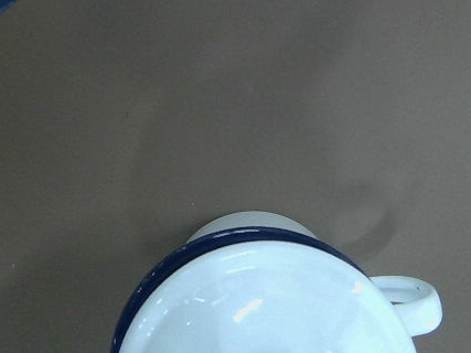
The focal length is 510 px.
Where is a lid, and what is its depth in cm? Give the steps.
Pixel: (297, 298)
Opposite edges: (131, 317), (398, 317)
Size in pixels = 398 - 131 = 267 px
Real size ≈ 9.1 cm
Distance from the camera = focal length × real size / size in pixels = 510 × 9.1 / 267 = 17.4 cm
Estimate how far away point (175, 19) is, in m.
0.289
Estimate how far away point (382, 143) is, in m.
0.286
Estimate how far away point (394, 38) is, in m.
0.287
